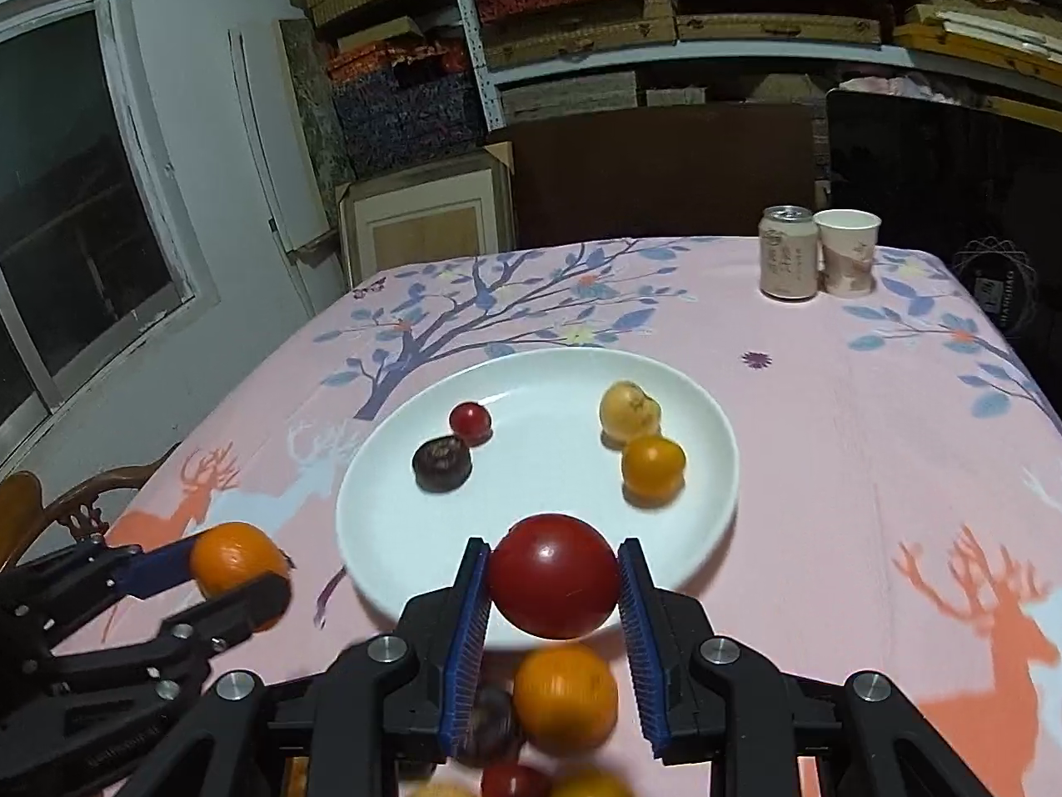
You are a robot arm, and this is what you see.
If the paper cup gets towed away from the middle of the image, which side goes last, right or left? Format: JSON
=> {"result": "left"}
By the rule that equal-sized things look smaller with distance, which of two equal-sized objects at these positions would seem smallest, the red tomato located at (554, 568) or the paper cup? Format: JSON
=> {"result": "the paper cup"}
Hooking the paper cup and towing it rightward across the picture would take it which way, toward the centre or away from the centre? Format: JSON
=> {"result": "away from the centre"}
